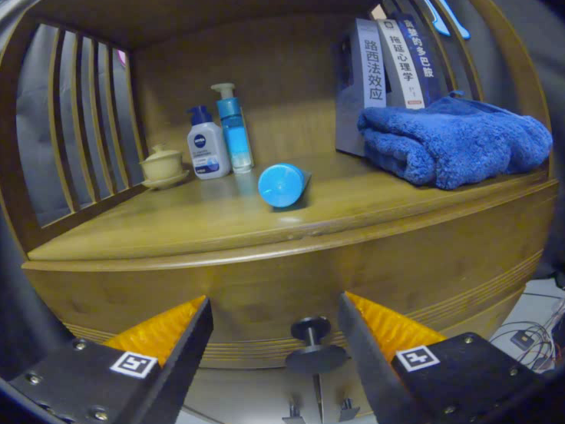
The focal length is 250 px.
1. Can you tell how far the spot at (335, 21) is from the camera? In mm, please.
Approx. 380 mm.
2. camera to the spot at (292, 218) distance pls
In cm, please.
Approx. 15.8 cm.
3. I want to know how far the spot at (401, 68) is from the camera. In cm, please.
Approx. 27.3 cm.
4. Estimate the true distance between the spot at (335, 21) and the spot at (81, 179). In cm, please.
Approx. 59.3 cm.
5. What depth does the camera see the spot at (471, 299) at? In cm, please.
Approx. 16.0 cm.
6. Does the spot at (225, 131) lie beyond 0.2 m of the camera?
Yes.
